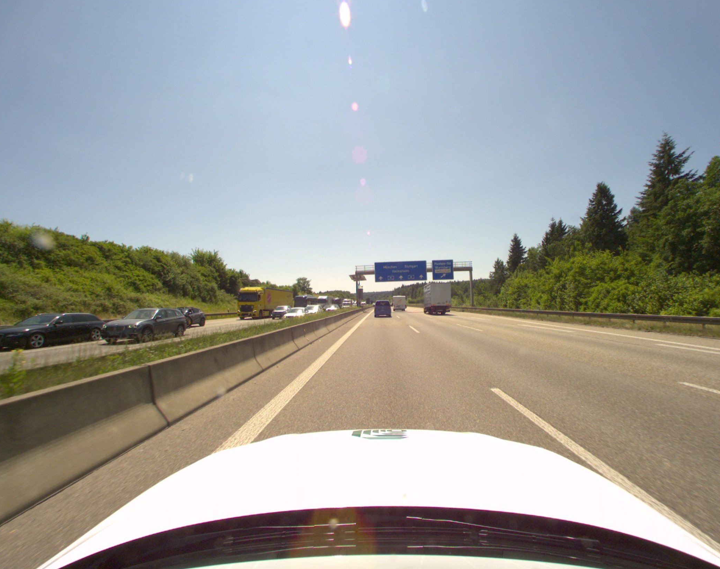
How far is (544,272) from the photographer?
3753cm

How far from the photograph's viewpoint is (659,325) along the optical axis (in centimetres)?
1522

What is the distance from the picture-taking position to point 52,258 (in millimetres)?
32968

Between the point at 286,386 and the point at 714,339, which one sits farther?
the point at 714,339

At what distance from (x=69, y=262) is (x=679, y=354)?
46129 mm

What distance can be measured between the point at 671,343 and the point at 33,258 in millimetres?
44757

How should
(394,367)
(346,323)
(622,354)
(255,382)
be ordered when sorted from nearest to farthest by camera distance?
(255,382)
(394,367)
(622,354)
(346,323)

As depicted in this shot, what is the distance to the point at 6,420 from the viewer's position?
2696 mm

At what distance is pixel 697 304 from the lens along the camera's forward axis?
17.0 metres

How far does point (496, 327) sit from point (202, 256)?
55611 mm

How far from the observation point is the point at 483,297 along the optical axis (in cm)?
6682

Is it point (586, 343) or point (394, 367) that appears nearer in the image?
point (394, 367)

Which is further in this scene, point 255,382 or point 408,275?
point 408,275

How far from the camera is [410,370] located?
24.1 feet

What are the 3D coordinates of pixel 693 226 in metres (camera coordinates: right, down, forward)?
(42.59, -7.31, 41.56)

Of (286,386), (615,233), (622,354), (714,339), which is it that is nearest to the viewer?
(286,386)

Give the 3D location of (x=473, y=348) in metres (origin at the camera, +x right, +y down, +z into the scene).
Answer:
(3.59, 2.01, 10.37)

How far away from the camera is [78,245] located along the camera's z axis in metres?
37.5

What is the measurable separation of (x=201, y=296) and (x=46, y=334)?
3827 cm

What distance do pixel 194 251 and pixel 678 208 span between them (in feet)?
261

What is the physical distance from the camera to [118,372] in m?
3.87

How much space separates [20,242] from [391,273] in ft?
150

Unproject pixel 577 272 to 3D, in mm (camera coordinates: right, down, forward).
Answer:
(19869, -1039, 29864)
